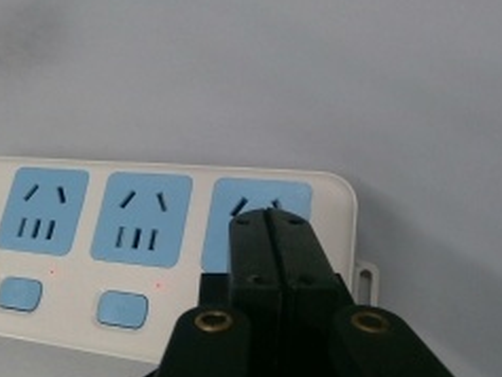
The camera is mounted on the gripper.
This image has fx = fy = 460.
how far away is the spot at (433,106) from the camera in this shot Roughly 7.4 inches.
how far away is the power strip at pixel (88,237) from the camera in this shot Roughly 6.4 inches.
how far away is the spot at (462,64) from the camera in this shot Roughly 7.6 inches.
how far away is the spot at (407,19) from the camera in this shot Roughly 8.1 inches.
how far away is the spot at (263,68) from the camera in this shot Roughly 8.3 inches.
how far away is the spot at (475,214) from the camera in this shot Roughly 6.7 inches.
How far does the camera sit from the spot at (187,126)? Roughly 8.2 inches.
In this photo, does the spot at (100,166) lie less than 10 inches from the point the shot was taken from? Yes.
